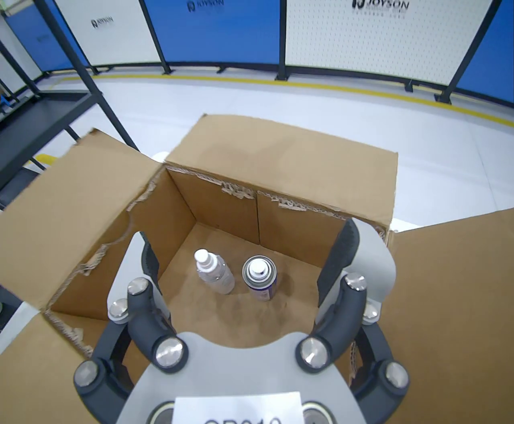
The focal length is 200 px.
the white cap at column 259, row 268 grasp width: 2.6 centimeters
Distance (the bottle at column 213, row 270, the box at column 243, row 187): 11.0 centimeters
